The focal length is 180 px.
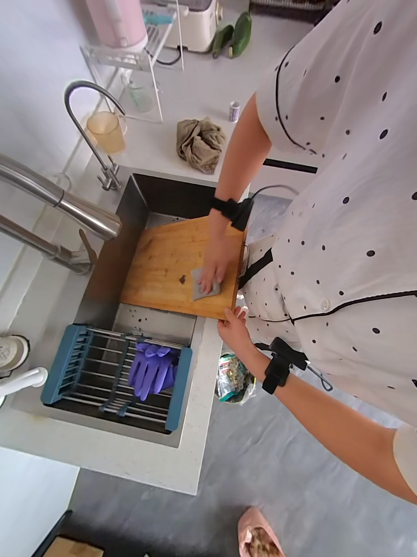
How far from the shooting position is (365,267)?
6.26 inches

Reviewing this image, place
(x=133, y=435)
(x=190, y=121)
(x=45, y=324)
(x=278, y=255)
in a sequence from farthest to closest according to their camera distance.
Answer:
(x=190, y=121) → (x=45, y=324) → (x=133, y=435) → (x=278, y=255)

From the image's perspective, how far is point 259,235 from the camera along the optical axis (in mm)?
1328

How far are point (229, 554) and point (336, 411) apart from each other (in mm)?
1363

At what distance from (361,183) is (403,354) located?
0.147 m

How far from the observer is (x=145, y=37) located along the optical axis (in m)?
0.572

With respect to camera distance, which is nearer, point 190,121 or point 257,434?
point 190,121

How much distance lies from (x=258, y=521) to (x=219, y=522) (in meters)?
0.244

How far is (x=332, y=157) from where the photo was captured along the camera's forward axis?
22.9cm

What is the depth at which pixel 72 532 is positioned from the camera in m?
0.861

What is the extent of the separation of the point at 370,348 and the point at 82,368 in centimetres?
67.2

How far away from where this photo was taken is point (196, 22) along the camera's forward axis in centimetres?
68.9

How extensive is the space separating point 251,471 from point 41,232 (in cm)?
147.8

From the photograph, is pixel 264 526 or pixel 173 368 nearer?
pixel 173 368

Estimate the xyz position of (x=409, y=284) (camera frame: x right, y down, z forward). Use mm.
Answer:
(154, 4, 139)

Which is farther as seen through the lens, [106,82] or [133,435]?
[106,82]

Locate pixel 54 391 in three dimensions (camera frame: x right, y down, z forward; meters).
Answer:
(-0.397, 0.291, 0.466)

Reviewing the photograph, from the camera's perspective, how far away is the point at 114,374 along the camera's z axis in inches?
21.29

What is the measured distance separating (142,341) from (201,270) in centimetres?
25.9

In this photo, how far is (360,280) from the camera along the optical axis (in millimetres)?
164

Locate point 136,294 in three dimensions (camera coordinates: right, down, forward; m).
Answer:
(-0.255, 0.056, 0.645)

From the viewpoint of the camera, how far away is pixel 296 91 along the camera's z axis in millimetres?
214

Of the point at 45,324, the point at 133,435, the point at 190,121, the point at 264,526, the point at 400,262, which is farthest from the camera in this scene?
the point at 264,526
